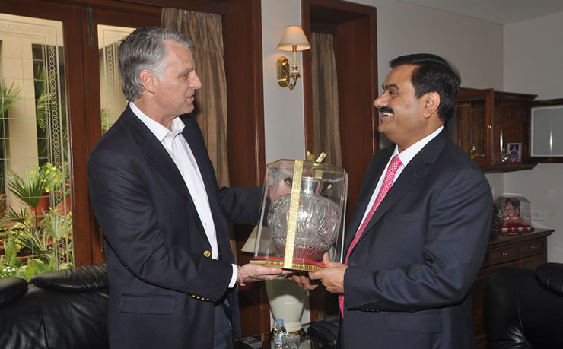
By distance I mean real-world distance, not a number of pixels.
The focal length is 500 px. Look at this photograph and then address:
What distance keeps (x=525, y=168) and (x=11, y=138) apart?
14.4ft

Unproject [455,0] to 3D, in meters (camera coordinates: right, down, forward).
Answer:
(1.46, -1.46, 4.16)

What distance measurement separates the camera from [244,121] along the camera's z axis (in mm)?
3469

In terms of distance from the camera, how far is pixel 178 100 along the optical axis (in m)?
1.82

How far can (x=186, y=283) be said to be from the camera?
5.52 feet

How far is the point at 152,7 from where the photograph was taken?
3.27 meters

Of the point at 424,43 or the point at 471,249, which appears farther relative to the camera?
the point at 424,43

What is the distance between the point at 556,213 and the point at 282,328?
350 centimetres

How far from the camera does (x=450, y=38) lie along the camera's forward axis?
4.58 meters

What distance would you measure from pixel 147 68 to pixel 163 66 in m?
0.05

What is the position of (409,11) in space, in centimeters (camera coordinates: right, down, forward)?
(110, -140, 425)

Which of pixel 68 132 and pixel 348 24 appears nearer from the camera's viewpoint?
pixel 68 132

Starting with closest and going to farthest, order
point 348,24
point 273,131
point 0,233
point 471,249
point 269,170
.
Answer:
point 471,249
point 269,170
point 0,233
point 273,131
point 348,24

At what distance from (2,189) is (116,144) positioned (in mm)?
1651

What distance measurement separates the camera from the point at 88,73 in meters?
3.08

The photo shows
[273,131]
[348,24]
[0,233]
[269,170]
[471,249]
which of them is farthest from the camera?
[348,24]

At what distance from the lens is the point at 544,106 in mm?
4742

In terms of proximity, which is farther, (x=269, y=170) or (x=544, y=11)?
(x=544, y=11)

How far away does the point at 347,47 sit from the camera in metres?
4.21

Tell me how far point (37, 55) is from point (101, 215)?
1756 mm

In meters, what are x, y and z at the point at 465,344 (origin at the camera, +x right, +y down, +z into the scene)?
(0.61, 0.56, 1.64)

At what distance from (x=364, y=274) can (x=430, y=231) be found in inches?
10.0

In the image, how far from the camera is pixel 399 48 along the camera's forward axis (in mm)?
4160
